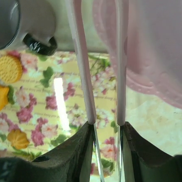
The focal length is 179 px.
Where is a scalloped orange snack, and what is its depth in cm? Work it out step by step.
Pixel: (18, 139)
Endpoints: (10, 131), (26, 147)
Size in pixels = √((26 - 10)² + (147 - 131)²) = 23 px
Real size ≈ 4.4 cm
Distance = focal length · real size / size in pixels = 179 · 4.4 / 23 = 34.2 cm
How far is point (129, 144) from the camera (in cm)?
9.4
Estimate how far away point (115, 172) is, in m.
0.318
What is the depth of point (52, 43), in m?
0.257
